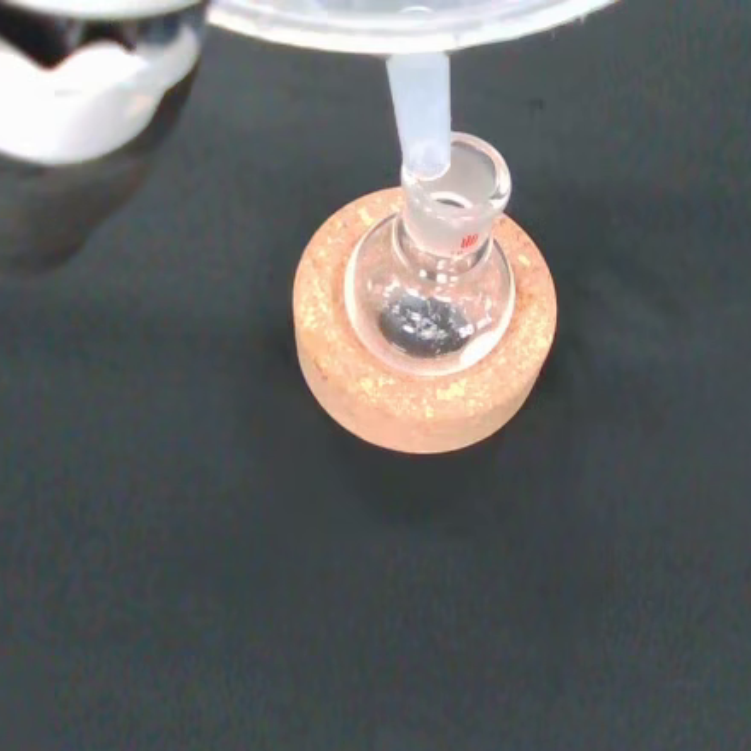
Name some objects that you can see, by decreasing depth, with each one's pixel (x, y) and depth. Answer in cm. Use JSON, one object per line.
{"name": "cork ring stand", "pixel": [379, 403], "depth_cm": 29.8}
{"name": "clear glass flask", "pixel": [429, 289], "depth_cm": 28.5}

